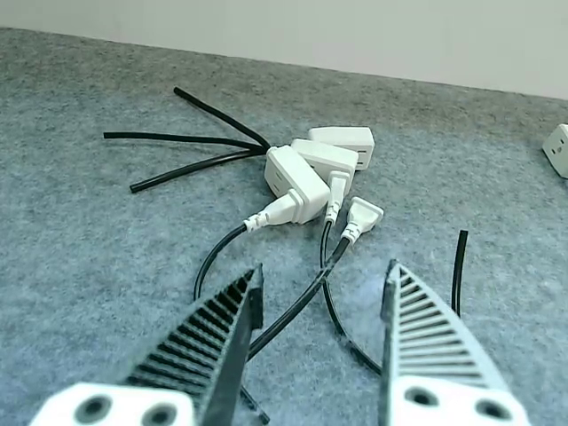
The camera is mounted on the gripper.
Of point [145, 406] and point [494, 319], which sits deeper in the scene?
point [494, 319]

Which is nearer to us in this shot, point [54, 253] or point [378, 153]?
point [54, 253]

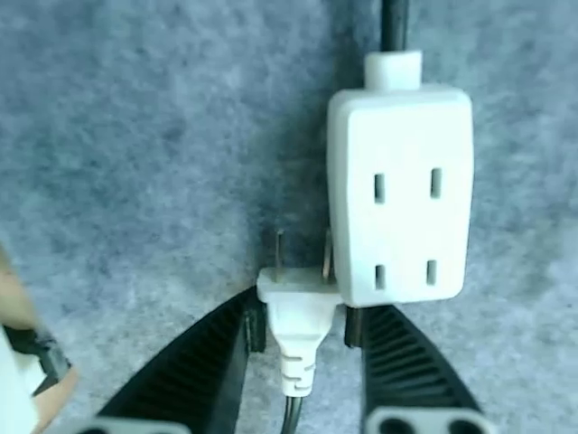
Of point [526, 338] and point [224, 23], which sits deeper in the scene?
point [526, 338]

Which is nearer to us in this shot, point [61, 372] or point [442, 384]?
point [442, 384]

